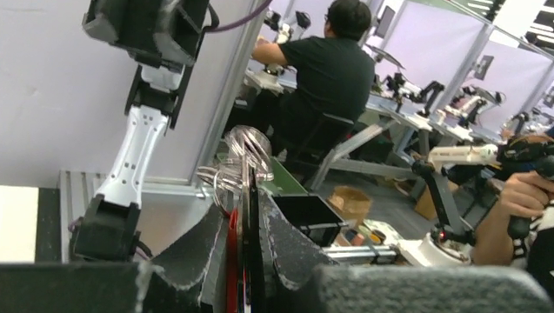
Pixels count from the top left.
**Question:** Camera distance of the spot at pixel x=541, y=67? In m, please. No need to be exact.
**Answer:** around 3.9 m

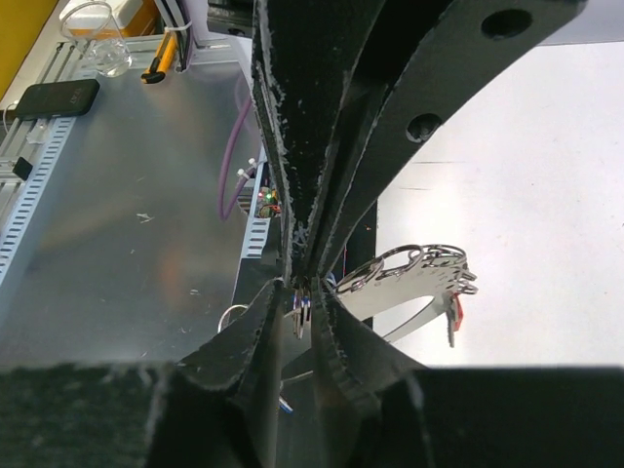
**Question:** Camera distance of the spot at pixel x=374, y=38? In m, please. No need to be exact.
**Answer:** around 0.1 m

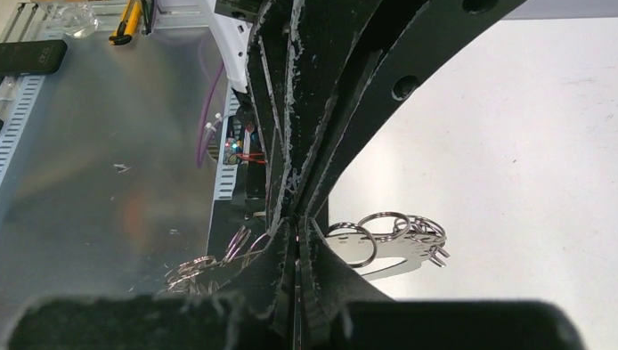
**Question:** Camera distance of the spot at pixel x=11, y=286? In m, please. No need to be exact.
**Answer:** around 0.5 m

